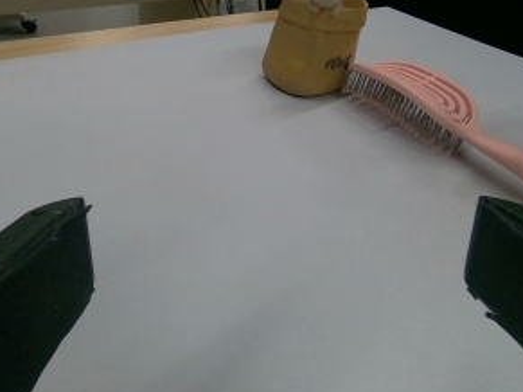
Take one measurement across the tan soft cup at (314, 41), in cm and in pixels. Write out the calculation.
Real size ≈ 7.5 cm
Opposite edges: (274, 29), (354, 54)
Apparent size = √((354 - 274)² + (54 - 29)²) = 84 px
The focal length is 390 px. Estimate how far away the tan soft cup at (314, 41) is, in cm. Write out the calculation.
Depth = focal length × real size / apparent size = 390 × 7.5 / 84 = 34.8 cm
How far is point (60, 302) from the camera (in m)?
0.074
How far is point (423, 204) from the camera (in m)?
0.256
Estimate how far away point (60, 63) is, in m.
0.347
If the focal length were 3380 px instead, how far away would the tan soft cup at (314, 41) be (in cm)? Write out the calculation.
Depth = focal length × real size / apparent size = 3380 × 7.5 / 84 = 301.8 cm
